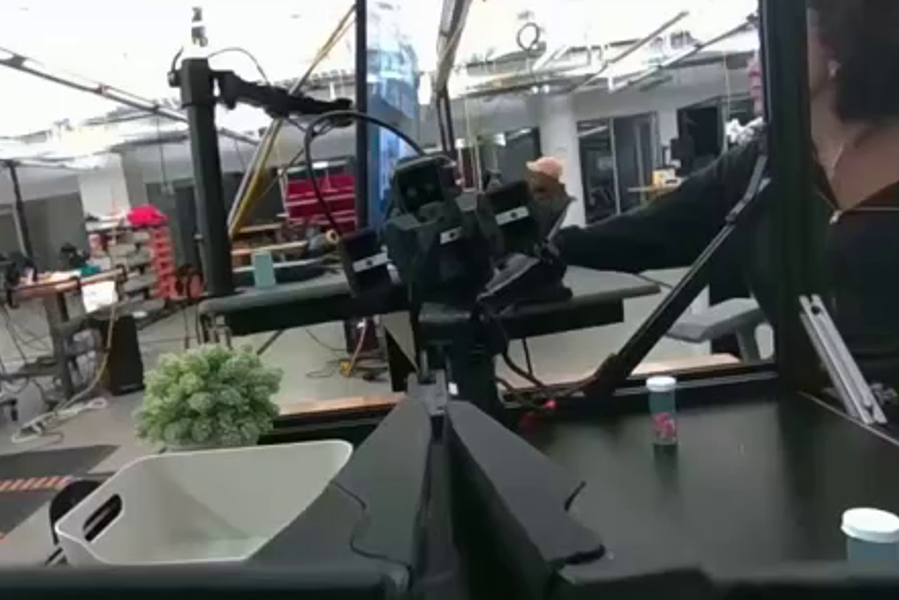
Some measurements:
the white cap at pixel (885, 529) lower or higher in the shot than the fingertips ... lower
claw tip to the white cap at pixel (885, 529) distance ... 36.4 cm
